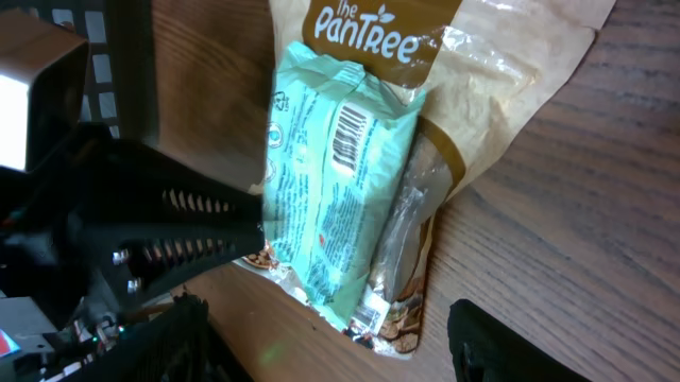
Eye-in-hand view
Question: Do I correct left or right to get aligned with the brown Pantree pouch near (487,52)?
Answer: I'm going with right.

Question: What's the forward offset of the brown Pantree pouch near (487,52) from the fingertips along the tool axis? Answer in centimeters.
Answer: 6.9 centimeters ahead.

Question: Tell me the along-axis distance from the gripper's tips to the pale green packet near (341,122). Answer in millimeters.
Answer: About 65 millimeters along the axis.

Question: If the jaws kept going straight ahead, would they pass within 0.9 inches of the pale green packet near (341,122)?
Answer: No.

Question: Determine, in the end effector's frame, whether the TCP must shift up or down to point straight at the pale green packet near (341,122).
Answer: Move the gripper up.

